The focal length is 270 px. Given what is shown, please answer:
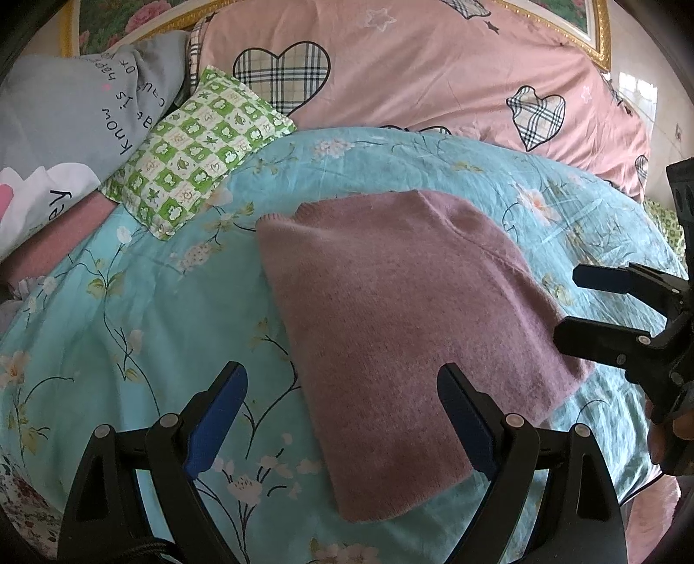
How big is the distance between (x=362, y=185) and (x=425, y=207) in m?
0.139

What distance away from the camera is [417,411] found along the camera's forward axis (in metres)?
0.132

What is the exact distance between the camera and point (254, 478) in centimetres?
13.4

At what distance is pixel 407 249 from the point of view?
0.211 meters

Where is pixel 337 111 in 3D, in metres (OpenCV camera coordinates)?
(-0.011, -0.361, 0.452)

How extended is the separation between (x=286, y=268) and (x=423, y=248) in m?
0.114

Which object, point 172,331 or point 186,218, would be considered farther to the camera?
point 186,218

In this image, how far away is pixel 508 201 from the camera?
0.348 m

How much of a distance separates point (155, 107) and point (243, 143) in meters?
0.190

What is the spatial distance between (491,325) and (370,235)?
0.129 m

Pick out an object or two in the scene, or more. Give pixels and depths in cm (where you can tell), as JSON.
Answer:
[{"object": "green checked pillow", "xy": [195, 147], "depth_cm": 35.4}, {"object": "turquoise floral sheet", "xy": [129, 313], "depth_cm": 22.7}, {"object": "grey lettered pillow", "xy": [65, 113]}, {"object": "mauve knitted sweater", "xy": [390, 313], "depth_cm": 16.5}]

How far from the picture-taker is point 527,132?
423 millimetres

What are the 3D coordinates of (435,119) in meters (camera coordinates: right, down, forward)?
(0.194, -0.358, 0.451)

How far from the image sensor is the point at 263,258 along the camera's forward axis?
24.9 centimetres

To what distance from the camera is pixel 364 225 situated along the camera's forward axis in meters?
0.252

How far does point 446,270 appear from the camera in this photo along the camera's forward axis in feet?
0.630

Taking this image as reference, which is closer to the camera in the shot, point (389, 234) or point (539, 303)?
point (539, 303)

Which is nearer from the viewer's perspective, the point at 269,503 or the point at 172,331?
the point at 269,503
